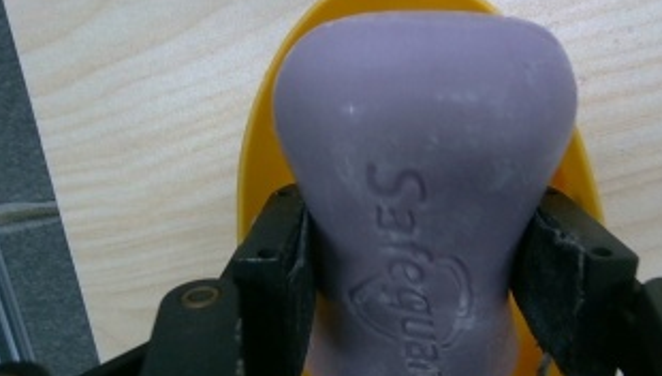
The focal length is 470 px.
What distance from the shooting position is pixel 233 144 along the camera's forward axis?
6.29 inches

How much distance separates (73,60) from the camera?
0.544 ft

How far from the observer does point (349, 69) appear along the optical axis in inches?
2.69

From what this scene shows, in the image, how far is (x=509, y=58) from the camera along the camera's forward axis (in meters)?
0.066

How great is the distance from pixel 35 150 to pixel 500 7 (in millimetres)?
844

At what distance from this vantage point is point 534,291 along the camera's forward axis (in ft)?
0.273

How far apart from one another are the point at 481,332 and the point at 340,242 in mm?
32

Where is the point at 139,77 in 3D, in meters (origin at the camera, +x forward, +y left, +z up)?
(0.163, 0.064, 0.037)

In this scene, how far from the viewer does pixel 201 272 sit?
0.167 metres

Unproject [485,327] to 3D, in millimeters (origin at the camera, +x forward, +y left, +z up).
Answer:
(84, -29, -26)

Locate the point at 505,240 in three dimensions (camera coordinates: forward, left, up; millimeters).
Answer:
(79, -31, -9)

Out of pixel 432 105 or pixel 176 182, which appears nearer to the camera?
pixel 432 105

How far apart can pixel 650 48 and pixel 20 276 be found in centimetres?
97.1

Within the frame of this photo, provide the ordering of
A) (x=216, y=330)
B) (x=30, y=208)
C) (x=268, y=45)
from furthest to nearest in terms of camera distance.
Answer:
(x=30, y=208)
(x=268, y=45)
(x=216, y=330)

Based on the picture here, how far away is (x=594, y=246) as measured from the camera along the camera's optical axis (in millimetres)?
70

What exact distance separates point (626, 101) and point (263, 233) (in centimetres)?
12.4

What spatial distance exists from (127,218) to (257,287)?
11.2 cm

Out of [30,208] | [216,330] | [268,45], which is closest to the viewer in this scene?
[216,330]

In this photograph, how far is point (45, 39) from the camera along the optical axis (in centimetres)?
16.7

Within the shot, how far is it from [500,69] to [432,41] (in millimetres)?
11

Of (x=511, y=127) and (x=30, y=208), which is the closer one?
(x=511, y=127)

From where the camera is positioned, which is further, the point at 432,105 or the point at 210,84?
the point at 210,84

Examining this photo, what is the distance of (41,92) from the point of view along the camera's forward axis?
16.9 cm
